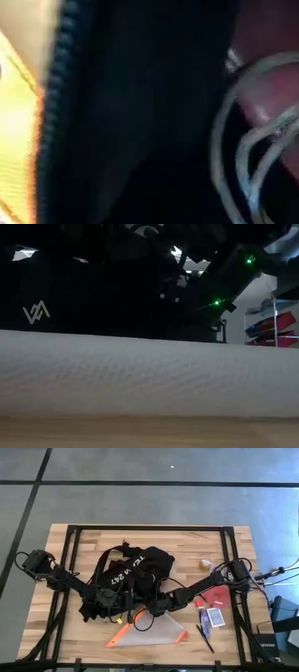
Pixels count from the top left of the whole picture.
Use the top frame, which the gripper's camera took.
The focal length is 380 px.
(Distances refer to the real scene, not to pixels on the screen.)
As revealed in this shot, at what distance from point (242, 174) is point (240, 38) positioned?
3.5cm

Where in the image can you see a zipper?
(71,101)

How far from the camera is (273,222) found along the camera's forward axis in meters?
0.089

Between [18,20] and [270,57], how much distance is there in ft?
0.217

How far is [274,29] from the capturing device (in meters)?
0.092

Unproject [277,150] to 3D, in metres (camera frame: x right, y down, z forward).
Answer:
(0.032, 0.010, 0.090)

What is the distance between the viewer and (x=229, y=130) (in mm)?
95

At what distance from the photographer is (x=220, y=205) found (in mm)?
92

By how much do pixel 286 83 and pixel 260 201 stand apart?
0.031 meters

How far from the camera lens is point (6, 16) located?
108mm

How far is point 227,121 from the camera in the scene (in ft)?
0.312

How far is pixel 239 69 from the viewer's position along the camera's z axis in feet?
0.312

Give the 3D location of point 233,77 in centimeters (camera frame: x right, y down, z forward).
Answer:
(2.2, -0.9, 9.5)

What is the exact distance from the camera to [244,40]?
0.307ft

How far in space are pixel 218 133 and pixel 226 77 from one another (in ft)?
0.047
